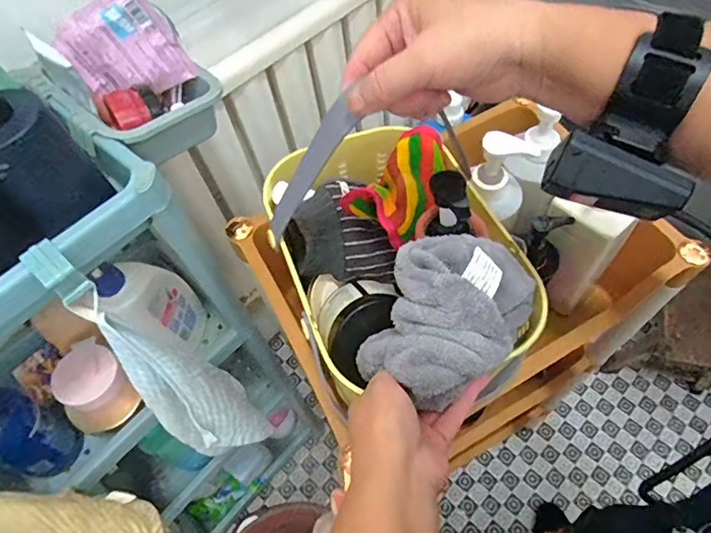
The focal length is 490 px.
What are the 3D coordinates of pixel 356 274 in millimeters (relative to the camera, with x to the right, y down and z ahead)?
(1, 8, 474)

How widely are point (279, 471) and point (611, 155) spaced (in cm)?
112.3

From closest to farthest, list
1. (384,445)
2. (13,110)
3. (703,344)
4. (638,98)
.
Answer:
(638,98)
(384,445)
(13,110)
(703,344)

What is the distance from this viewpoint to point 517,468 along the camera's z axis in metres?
0.516

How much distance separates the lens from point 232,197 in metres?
0.883

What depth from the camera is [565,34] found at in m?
0.236

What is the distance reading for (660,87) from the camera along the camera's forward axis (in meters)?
0.233

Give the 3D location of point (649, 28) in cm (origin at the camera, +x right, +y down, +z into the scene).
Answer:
(14.3, -11.6, 23.1)

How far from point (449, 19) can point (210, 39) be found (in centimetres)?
57.3

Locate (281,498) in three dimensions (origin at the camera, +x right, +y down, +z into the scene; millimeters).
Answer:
(-174, 549, 1169)

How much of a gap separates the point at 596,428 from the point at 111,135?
0.573 meters

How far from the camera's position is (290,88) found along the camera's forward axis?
0.843 metres

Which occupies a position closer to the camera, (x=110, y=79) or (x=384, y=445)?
(x=384, y=445)

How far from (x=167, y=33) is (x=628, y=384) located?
1275 millimetres

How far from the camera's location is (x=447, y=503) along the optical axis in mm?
500

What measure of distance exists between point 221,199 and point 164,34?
40.6 cm

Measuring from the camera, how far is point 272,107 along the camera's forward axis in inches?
32.14

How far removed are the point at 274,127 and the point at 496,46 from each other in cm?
64.4

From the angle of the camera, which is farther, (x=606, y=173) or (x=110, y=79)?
(x=110, y=79)

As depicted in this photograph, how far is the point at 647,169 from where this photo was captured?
0.248 m

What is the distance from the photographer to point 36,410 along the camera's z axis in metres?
0.597

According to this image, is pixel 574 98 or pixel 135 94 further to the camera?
pixel 135 94

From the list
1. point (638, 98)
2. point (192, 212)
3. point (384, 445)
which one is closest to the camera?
point (638, 98)
